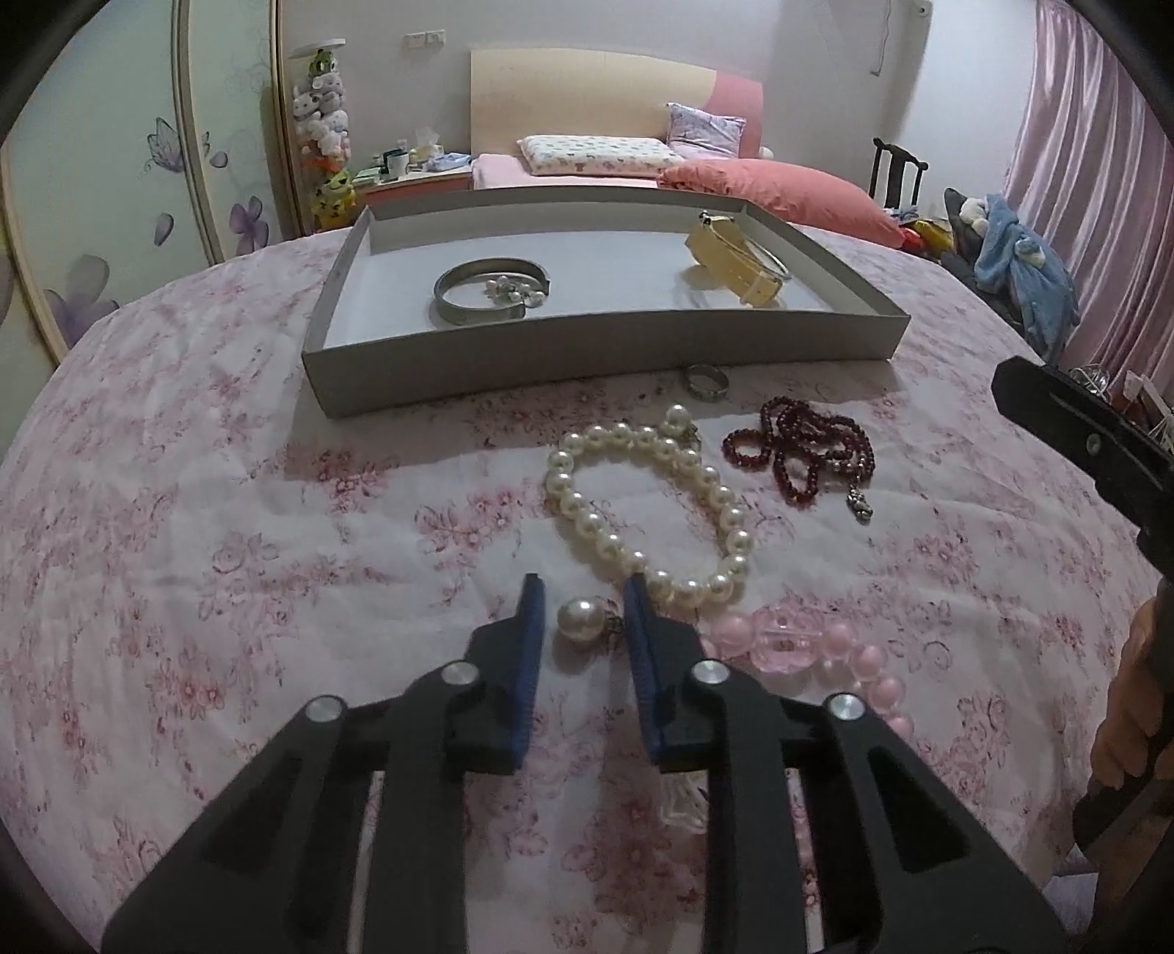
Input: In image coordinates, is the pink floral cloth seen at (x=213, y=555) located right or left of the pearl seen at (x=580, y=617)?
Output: Left
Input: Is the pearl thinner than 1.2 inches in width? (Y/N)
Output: Y
